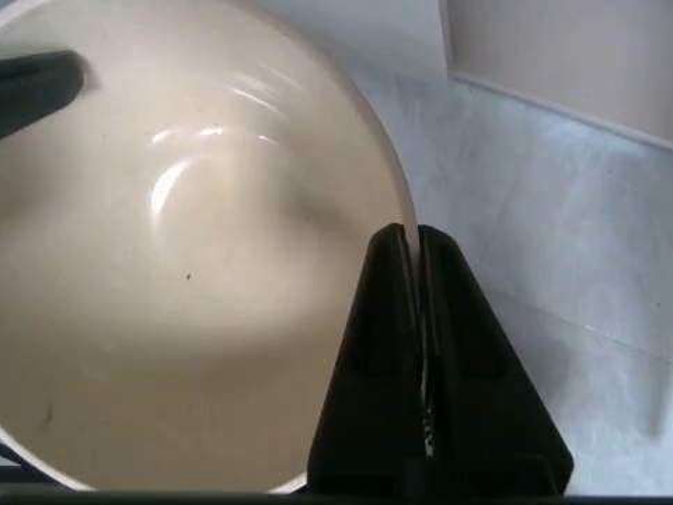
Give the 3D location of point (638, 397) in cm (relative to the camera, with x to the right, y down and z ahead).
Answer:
(41.9, 20.2, 60.0)

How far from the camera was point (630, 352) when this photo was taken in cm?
60.1

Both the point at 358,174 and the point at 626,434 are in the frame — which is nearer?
the point at 358,174

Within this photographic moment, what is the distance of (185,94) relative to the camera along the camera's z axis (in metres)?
0.166

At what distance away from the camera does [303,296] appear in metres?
0.179

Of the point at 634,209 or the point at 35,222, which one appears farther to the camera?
the point at 634,209

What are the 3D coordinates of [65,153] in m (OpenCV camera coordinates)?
(-0.096, -0.035, 0.172)

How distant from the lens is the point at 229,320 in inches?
7.44

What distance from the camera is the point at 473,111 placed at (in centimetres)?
65.9

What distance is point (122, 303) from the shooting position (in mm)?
188

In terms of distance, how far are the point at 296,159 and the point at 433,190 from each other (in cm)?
54.2

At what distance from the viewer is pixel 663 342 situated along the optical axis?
58.7 centimetres

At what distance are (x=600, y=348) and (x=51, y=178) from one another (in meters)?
0.665

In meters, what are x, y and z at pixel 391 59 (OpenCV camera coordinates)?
(0.067, -0.230, 0.543)

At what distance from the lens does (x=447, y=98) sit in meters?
0.670

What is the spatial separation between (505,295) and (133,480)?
591mm

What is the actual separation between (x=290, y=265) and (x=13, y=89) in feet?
0.329

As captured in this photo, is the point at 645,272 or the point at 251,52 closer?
the point at 251,52

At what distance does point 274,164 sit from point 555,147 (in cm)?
57.2

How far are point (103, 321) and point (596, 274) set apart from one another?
62.3cm

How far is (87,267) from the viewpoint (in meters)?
0.184
